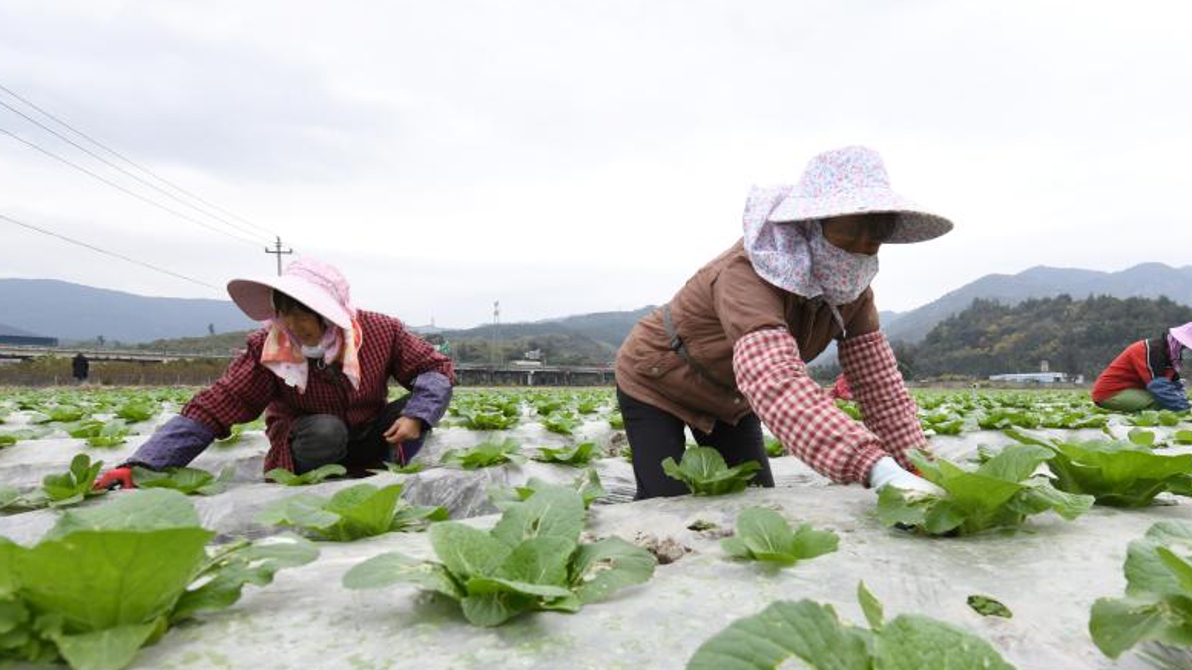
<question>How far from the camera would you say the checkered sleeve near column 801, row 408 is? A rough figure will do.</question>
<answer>Roughly 145 centimeters from the viewpoint.</answer>
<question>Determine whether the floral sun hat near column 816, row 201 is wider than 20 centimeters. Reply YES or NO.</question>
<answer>YES</answer>
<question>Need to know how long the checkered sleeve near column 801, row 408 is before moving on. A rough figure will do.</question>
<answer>Estimated 33 centimeters.</answer>
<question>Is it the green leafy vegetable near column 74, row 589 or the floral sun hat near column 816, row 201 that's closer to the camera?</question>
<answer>Should be the green leafy vegetable.</answer>
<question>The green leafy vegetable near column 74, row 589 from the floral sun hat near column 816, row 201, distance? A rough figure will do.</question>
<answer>Around 129 centimeters.</answer>
